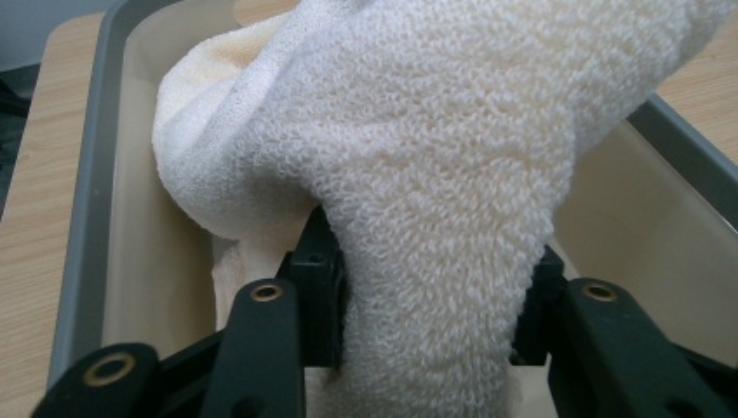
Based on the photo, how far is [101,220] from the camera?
12.0 centimetres

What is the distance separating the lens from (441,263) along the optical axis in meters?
0.069

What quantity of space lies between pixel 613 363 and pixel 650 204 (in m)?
0.113

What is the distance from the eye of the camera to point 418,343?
0.069m

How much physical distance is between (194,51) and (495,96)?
0.197 metres

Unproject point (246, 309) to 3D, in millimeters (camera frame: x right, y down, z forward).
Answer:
(-21, 17, 65)

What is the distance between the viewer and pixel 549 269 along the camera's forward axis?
7.2 centimetres

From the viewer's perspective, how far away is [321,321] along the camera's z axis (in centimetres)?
7.4

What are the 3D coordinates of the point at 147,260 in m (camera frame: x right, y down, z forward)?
(-0.081, 0.019, 0.137)

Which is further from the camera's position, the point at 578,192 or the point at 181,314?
the point at 578,192

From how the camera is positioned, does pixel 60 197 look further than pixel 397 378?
Yes

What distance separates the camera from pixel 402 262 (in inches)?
2.77

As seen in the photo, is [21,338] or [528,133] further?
[21,338]

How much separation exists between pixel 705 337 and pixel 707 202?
0.153 ft

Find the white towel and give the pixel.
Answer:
[418, 147]

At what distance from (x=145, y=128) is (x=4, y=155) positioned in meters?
1.300

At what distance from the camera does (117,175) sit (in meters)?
0.137

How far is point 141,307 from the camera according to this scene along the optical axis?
122 millimetres
